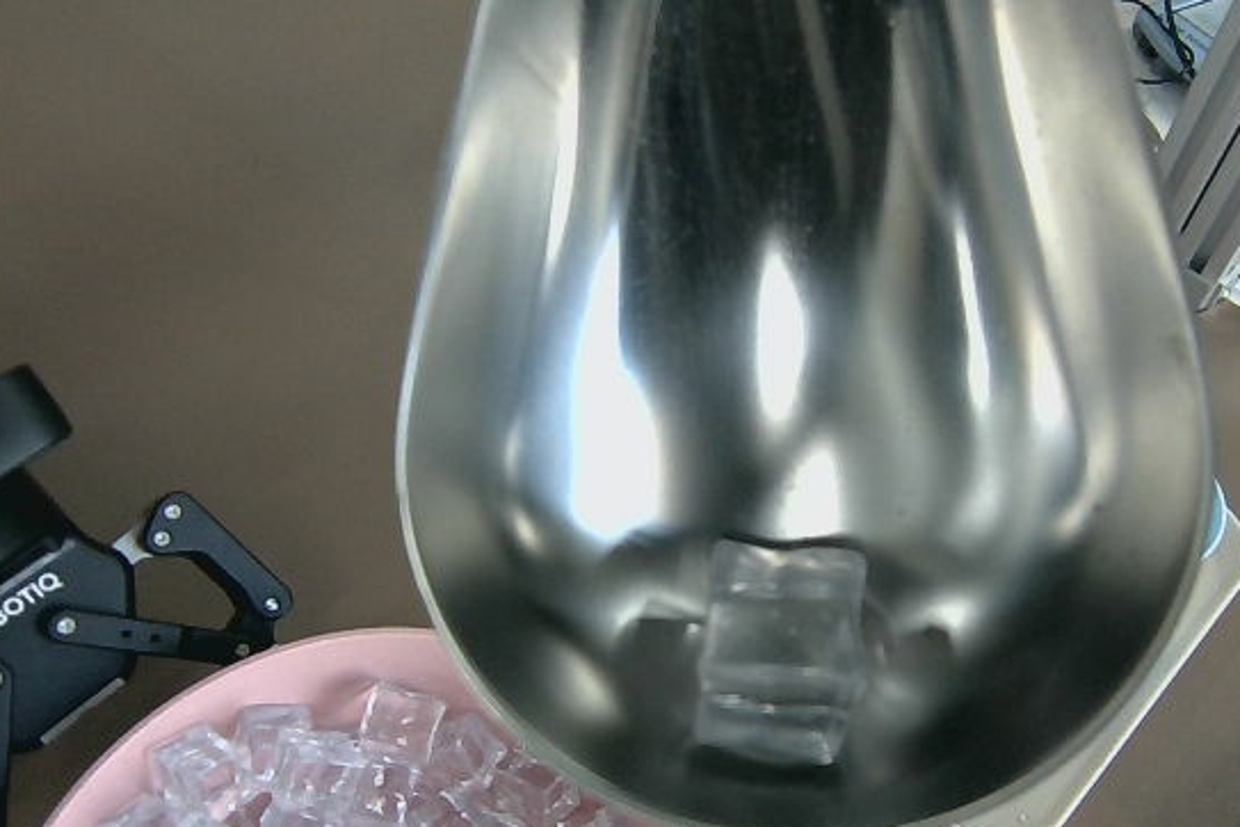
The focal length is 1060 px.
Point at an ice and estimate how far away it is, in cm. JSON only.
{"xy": [784, 665], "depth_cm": 13.5}
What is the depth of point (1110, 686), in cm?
13.1
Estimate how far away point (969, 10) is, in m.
0.143
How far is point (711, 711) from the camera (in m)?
0.133
